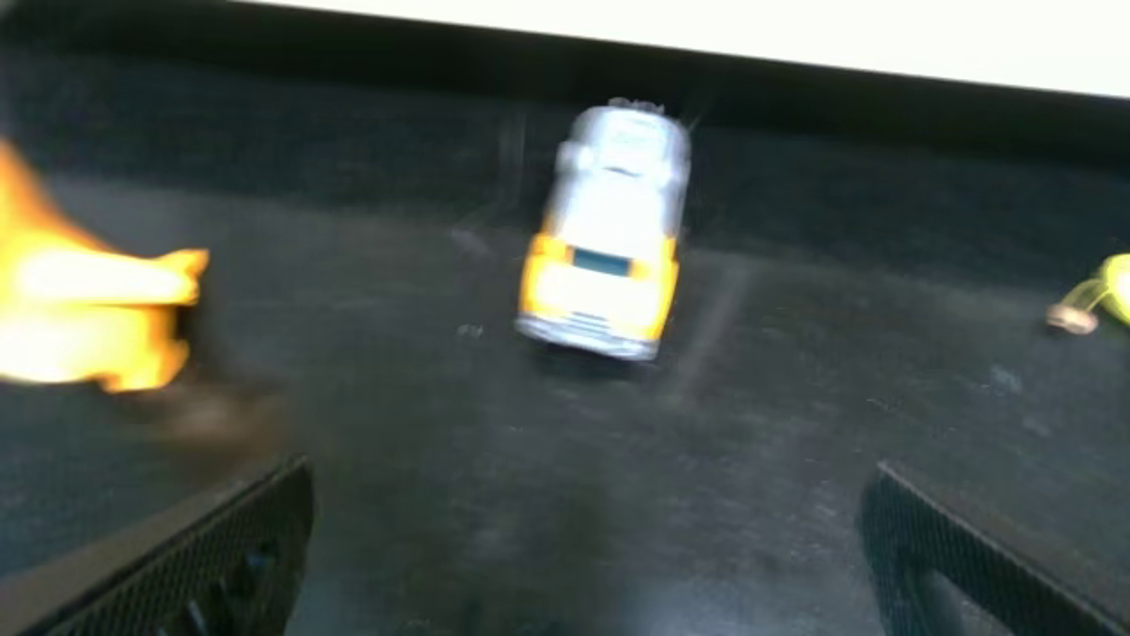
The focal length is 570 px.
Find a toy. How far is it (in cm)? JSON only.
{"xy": [602, 262], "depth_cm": 23.6}
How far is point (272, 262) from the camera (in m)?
0.30
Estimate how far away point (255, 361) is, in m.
0.27
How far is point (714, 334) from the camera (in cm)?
28.8
